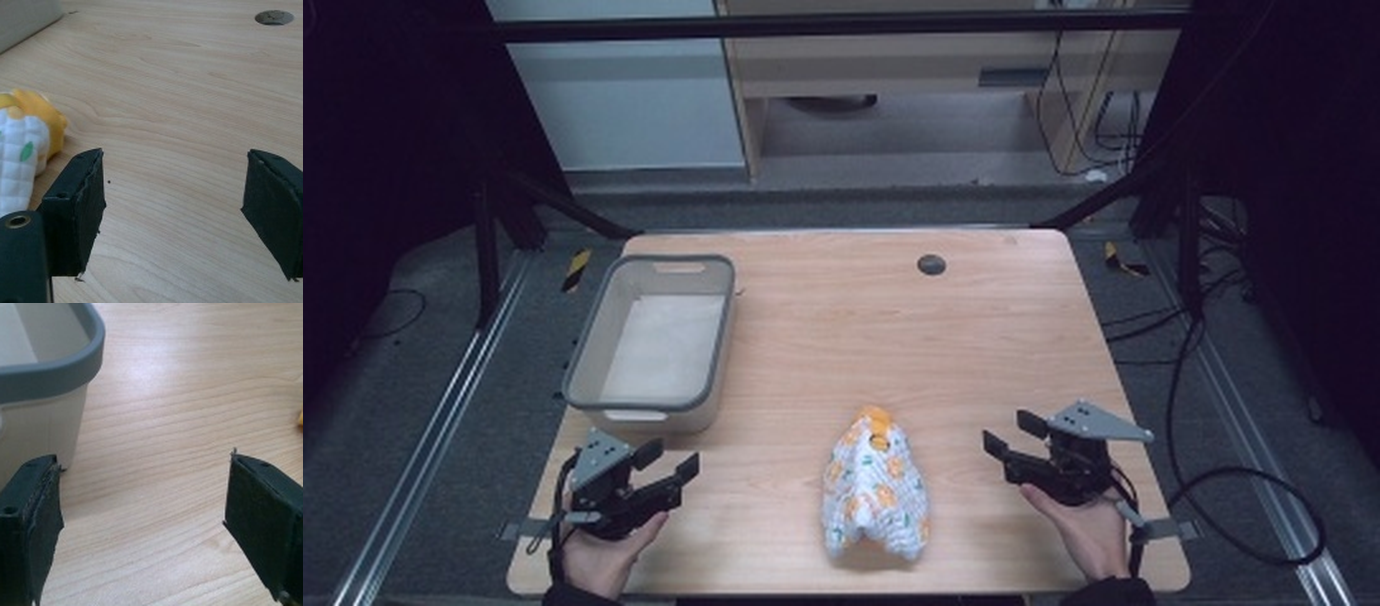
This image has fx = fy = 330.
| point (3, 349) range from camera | 0.273m |
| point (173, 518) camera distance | 0.204m |
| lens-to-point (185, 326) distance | 0.370m |
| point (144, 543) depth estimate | 0.187m |
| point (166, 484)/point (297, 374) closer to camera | point (166, 484) |
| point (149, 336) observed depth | 0.341m |
